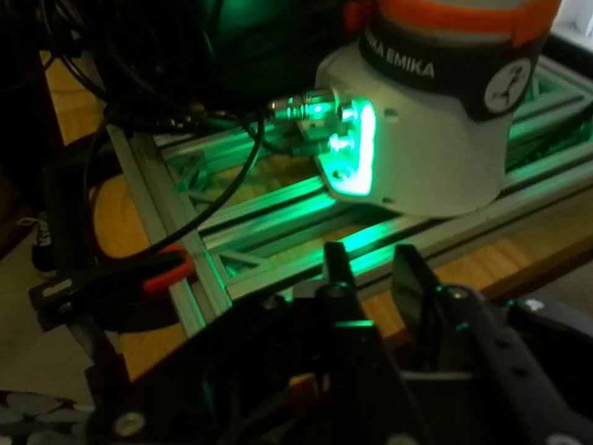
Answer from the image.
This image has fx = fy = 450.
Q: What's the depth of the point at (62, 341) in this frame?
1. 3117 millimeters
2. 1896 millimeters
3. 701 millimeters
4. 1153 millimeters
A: 4.
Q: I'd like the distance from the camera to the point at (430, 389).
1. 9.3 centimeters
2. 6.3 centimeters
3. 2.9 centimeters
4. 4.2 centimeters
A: 1.
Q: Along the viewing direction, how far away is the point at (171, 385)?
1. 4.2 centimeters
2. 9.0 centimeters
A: 2.
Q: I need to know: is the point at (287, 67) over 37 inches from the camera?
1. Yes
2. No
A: 2.
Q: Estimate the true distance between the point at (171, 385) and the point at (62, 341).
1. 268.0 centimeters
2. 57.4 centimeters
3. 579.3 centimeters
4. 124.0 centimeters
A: 4.
